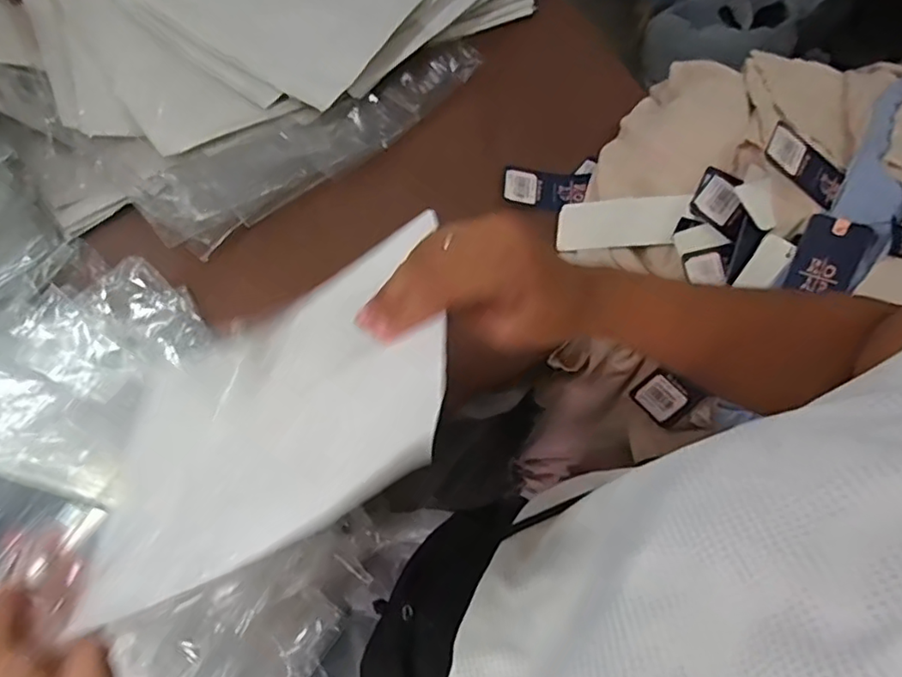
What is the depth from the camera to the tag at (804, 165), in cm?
49.9
